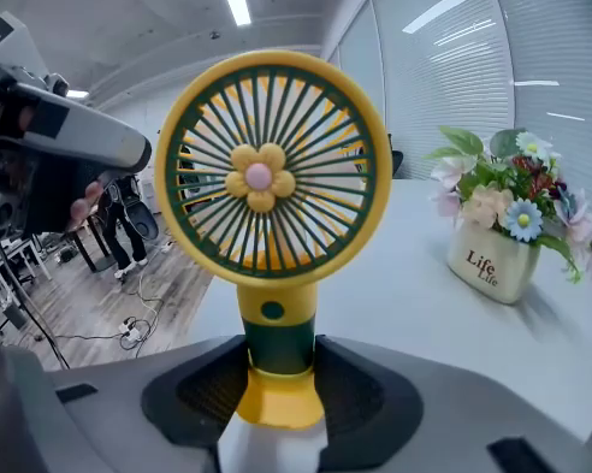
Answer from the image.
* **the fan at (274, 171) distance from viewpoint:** 6.7cm
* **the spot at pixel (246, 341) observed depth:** 9.2cm
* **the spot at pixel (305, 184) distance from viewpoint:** 7.0cm
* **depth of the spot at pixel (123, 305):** 107.8cm
